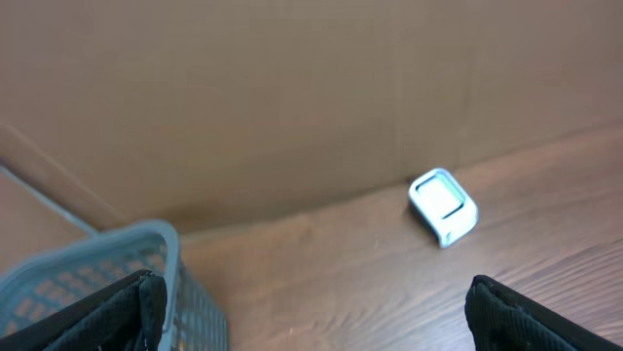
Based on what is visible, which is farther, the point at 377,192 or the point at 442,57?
the point at 377,192

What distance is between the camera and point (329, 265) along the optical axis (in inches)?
26.11

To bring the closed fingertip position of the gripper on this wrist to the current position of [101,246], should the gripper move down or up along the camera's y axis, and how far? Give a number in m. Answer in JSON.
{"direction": "down", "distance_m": 0.069}

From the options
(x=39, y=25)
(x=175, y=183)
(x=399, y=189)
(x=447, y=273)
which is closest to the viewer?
(x=39, y=25)

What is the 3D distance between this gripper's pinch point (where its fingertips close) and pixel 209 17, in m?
0.454

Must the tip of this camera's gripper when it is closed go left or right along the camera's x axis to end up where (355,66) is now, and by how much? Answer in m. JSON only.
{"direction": "right", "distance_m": 0.073}

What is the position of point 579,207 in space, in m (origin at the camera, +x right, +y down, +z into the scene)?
(0.530, 0.062, 0.622)

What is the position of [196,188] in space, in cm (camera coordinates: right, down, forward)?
(-26.0, 2.8, 70.5)

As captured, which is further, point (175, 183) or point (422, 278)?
point (175, 183)

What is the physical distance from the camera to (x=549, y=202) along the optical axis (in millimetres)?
642

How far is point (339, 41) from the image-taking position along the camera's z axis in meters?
0.491

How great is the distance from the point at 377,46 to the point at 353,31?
0.048 m

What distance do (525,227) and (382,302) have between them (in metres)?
0.321

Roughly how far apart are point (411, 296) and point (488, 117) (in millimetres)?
395

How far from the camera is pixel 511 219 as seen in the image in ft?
2.087

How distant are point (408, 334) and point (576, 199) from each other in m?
0.442

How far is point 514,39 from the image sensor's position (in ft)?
1.735

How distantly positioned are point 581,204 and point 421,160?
1.040ft

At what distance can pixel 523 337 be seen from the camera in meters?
0.071

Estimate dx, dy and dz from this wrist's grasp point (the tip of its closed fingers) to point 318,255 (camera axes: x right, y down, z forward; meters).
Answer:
(0.014, 0.138, 0.589)

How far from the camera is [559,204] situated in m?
0.635

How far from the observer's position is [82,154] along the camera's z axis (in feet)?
1.968

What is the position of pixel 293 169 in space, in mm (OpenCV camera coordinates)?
(-42, -15, 686)

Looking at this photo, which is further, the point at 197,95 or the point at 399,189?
the point at 399,189

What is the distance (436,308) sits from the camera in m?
0.563

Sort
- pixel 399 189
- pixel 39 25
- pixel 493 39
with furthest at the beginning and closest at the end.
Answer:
1. pixel 399 189
2. pixel 493 39
3. pixel 39 25

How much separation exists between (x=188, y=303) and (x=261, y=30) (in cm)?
40.6
